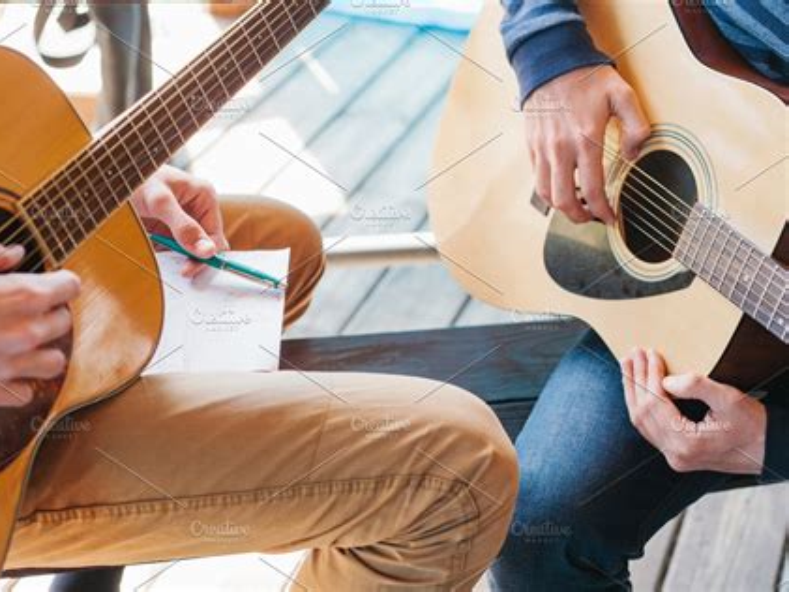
depth at the white sheet of paper at pixel (220,317) (m): 1.63
depth reading for the guitar pickguard at pixel (596,265) (m): 1.66
distance to the point at (327,188) minus distance to the point at (175,486) (m): 1.04
depth reading for the point at (130,313) (m): 1.48
the point at (98,315) depth from viewpoint (m): 1.46
